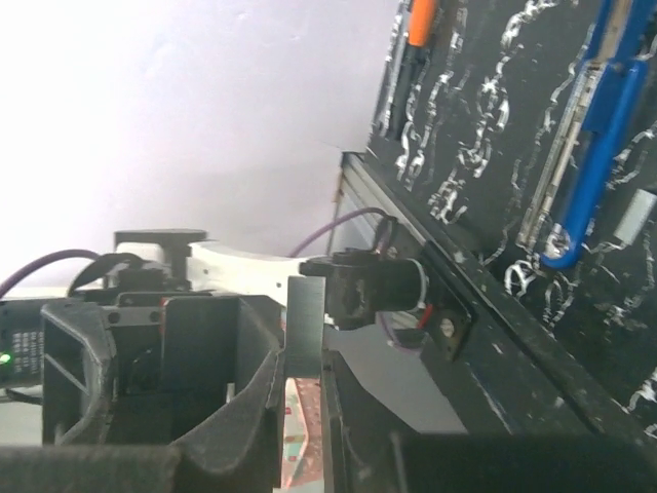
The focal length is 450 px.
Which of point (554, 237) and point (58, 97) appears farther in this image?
point (58, 97)

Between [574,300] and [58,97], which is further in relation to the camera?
[58,97]

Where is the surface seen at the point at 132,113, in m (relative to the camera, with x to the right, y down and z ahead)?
(-0.286, -0.194, 0.638)

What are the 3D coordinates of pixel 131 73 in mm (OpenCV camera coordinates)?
(-275, -241, 609)

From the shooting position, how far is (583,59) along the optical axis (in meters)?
0.336

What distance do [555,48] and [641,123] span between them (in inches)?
4.02

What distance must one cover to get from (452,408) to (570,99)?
13.13 inches

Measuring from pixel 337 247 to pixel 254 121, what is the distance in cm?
26.5

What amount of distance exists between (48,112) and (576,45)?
0.635m

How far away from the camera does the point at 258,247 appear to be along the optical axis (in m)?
0.811

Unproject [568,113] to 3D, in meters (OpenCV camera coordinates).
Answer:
(0.185, -0.103, 0.350)

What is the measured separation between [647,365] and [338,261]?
26.5cm

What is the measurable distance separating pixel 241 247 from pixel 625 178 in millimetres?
613

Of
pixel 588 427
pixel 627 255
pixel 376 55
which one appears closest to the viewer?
pixel 627 255

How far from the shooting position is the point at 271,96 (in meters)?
0.683

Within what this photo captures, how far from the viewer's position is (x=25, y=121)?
60.0 centimetres

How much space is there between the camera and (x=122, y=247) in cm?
34.8

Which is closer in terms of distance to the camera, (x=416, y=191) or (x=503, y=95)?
(x=503, y=95)

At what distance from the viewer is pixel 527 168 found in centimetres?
39.1

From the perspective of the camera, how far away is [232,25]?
0.612 metres

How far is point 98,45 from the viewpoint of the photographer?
1.899 ft

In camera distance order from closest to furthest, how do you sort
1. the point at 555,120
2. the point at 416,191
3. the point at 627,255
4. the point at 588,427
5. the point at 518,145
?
1. the point at 627,255
2. the point at 588,427
3. the point at 555,120
4. the point at 518,145
5. the point at 416,191

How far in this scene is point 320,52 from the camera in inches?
26.24
